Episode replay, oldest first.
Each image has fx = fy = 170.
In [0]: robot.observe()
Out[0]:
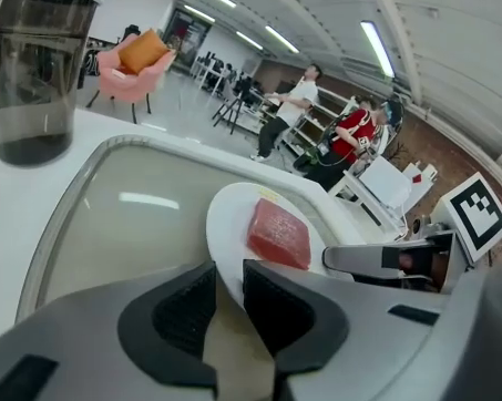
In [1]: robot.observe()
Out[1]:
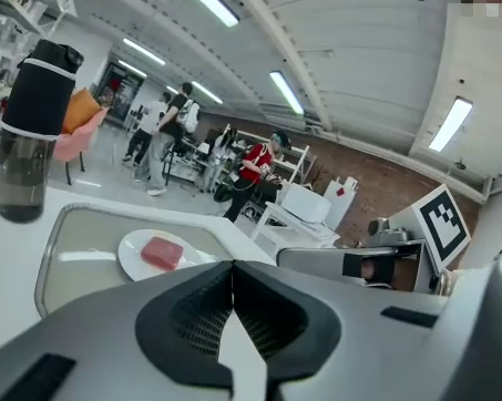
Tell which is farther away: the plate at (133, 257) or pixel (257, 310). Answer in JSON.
{"value": "plate at (133, 257)"}
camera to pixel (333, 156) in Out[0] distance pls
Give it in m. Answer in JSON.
{"value_m": 1.405}
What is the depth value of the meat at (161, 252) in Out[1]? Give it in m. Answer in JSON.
{"value_m": 0.259}
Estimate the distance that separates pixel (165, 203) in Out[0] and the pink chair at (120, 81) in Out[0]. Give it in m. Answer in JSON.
{"value_m": 1.786}
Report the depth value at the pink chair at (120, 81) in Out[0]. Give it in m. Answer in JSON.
{"value_m": 1.029}
